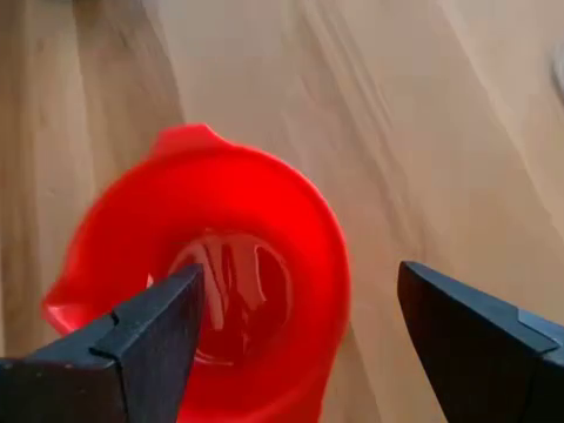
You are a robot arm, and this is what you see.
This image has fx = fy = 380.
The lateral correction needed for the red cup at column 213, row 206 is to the left.
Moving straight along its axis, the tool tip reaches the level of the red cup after 2.6 centimetres.
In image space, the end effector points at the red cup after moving up.
